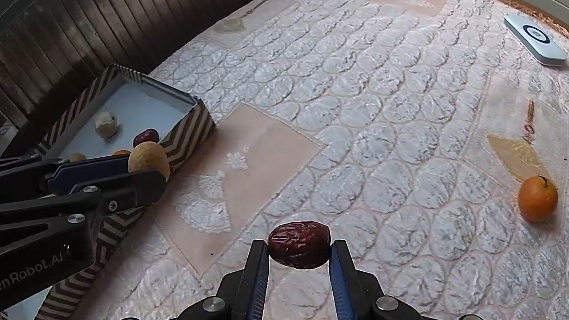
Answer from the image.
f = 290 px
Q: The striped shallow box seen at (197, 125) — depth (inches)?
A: The depth is 9.1 in.
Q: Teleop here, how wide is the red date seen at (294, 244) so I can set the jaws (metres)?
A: Roughly 0.026 m.
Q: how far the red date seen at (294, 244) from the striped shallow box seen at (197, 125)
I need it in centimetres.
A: Approximately 15.8 cm.
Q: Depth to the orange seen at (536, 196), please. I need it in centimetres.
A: Looks like 13.9 cm.
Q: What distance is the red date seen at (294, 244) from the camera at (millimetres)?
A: 117 mm or so.
